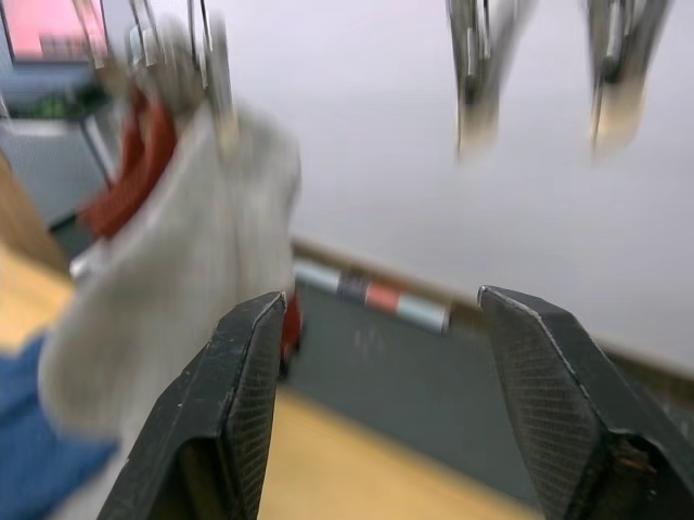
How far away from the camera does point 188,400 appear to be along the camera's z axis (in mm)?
64

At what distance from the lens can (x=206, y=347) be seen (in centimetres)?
7.5

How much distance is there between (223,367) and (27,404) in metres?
0.329

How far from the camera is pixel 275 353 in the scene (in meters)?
0.090

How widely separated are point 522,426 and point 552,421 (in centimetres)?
1.4

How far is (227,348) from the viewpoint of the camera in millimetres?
73

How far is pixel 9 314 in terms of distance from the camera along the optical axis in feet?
1.280

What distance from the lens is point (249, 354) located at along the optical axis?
72 mm

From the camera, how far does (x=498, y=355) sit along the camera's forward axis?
0.325 ft

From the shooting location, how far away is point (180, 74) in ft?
0.657

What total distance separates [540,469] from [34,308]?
18.22 inches

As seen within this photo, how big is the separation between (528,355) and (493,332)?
21 mm

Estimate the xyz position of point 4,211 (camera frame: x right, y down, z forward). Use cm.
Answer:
(-37.9, -5.2, 46.1)

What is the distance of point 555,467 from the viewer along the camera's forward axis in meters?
0.070

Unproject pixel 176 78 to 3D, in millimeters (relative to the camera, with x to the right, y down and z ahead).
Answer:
(-83, -86, 201)

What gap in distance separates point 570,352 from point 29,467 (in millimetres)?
340

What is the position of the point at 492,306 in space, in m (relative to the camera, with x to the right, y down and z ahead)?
(0.034, 0.011, 0.101)
